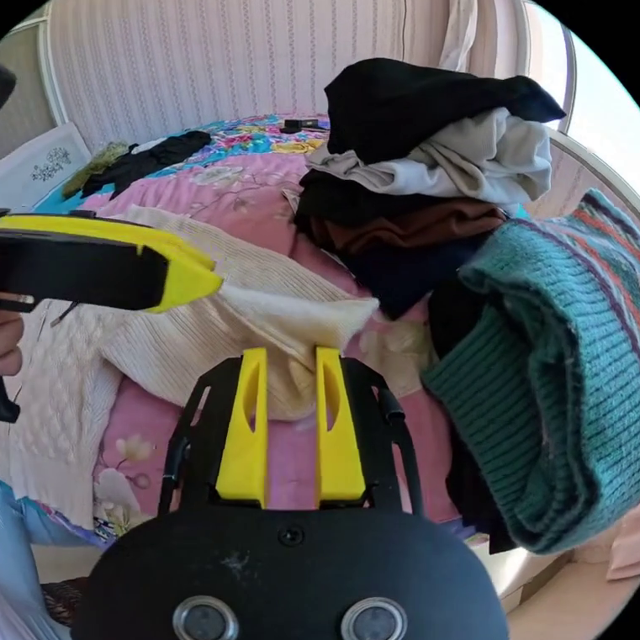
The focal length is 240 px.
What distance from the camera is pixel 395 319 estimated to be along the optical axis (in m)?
0.275

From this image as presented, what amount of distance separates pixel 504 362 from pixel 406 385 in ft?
0.325

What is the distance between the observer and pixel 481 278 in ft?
0.569

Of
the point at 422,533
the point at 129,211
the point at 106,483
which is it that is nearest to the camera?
the point at 422,533

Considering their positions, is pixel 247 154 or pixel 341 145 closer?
pixel 341 145

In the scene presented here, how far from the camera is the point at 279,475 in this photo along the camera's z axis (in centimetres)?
17.4

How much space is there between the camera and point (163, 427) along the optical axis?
0.175 metres

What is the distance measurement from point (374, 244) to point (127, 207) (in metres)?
0.592

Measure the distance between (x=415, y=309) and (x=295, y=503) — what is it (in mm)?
250

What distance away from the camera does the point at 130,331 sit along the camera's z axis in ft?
0.621

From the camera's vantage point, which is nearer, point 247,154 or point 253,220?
point 253,220

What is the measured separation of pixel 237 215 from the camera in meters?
0.372

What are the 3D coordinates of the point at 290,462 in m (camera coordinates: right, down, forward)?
(-0.024, 0.123, 0.182)

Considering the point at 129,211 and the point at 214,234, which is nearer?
the point at 214,234

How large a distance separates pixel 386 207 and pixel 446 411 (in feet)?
0.717

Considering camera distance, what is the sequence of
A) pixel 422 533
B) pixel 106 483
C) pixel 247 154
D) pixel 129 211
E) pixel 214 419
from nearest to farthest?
pixel 422 533
pixel 214 419
pixel 106 483
pixel 129 211
pixel 247 154

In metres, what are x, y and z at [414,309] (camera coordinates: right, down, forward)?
(0.117, -0.016, 0.286)

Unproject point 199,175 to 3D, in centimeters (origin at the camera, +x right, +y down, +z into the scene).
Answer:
(-28.8, -37.5, 49.5)

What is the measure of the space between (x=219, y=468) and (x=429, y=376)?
0.696ft

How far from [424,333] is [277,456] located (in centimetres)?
20.8

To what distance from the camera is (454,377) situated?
0.198 meters

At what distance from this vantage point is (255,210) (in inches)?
15.14

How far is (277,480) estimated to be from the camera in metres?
0.171
